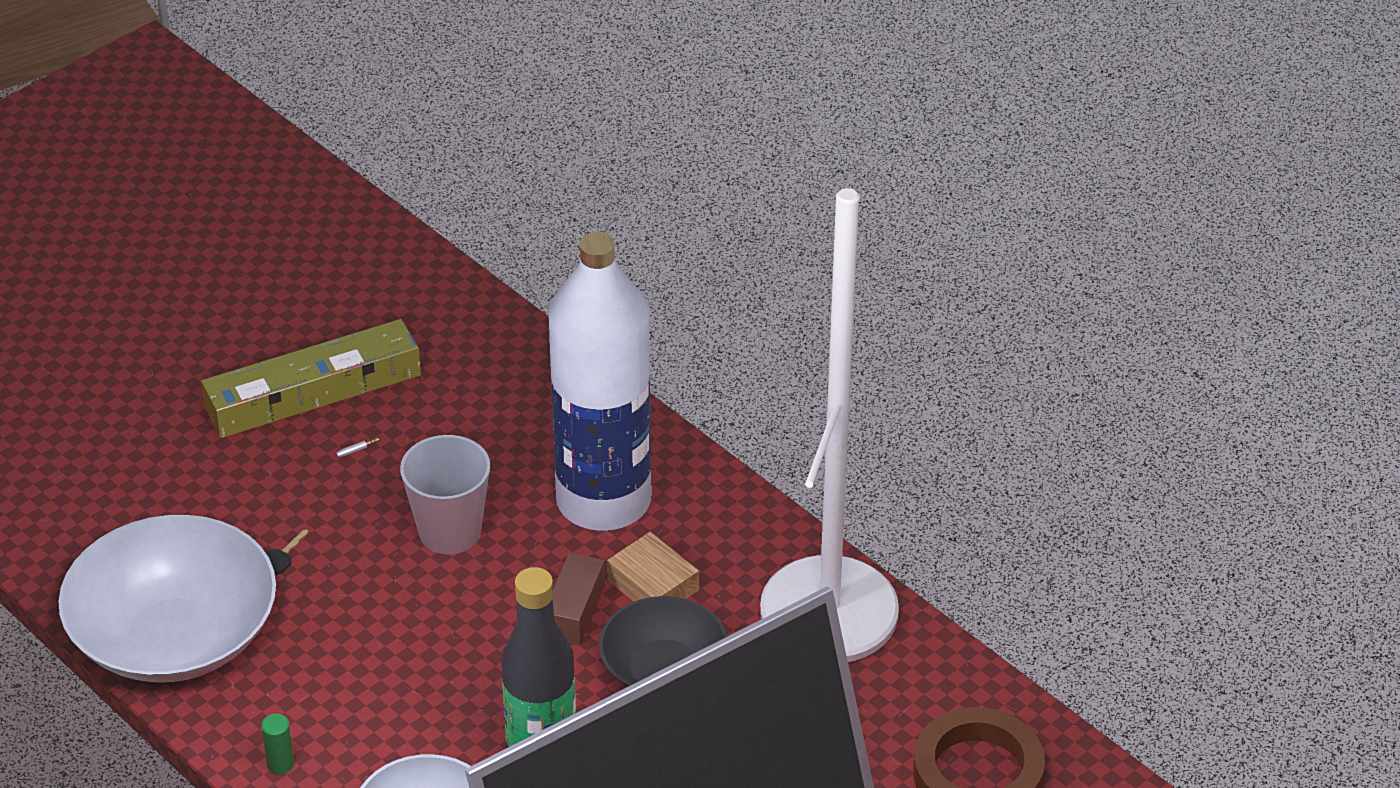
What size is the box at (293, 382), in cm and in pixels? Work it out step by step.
True size ≈ 20.8 cm
Endpoints: (206, 410), (416, 345)
Apparent size = √((416 − 206)² + (410 − 345)²) = 220 px
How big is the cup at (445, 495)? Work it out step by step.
True size ≈ 10.7 cm
Endpoints: (445, 435), (445, 553)
Apparent size = 553 − 435 = 118 px
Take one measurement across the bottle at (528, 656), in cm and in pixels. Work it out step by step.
True size ≈ 5.9 cm
Endpoints: (501, 658), (573, 654)
Apparent size = √((573 − 501)² + (658 − 654)²) = 72 px
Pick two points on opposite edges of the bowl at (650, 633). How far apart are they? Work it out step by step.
True size ≈ 10.3 cm
Endpoints: (602, 658), (704, 607)
Apparent size = √((704 − 602)² + (658 − 607)²) = 114 px
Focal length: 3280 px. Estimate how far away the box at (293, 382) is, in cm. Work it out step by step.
Distance = focal length × true size / apparent size = 3280 × 20.8 / 220 = 310.1 cm
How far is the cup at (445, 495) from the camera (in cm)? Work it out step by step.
Distance = focal length × true size / apparent size = 3280 × 10.7 / 118 = 297.4 cm
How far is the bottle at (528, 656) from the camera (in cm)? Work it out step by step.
Distance = focal length × true size / apparent size = 3280 × 5.9 / 72 = 268.8 cm
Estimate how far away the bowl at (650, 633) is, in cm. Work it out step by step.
Distance = focal length × true size / apparent size = 3280 × 10.3 / 114 = 296.4 cm
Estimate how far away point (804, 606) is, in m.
2.651
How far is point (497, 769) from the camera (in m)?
2.536
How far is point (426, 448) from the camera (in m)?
2.961
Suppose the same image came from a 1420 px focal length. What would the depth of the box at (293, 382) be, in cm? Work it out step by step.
Distance = focal length × true size / apparent size = 1420 × 20.8 / 220 = 134.3 cm
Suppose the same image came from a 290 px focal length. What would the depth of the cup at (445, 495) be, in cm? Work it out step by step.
Distance = focal length × true size / apparent size = 290 × 10.7 / 118 = 26.3 cm
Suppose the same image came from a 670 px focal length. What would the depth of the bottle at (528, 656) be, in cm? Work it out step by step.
Distance = focal length × true size / apparent size = 670 × 5.9 / 72 = 54.9 cm
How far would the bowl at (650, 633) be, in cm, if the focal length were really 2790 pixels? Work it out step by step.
Distance = focal length × true size / apparent size = 2790 × 10.3 / 114 = 252.1 cm
